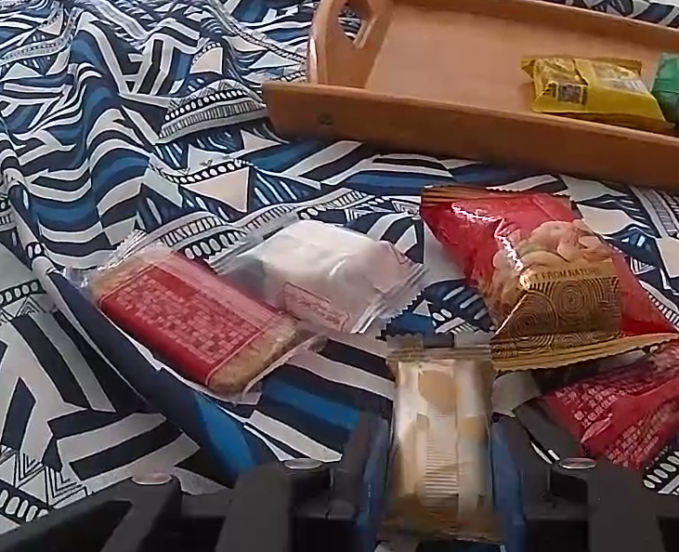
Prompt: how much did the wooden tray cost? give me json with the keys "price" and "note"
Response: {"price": null, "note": "can't tell the price from a photo"}

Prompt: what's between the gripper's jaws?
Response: a small beige and gold wrapped packet

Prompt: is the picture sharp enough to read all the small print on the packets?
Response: no, the image is a bit soft and most of the small print is too blurry to read.

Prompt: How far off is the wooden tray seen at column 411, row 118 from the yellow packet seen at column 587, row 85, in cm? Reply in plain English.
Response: That's roughly 11 centimeters.

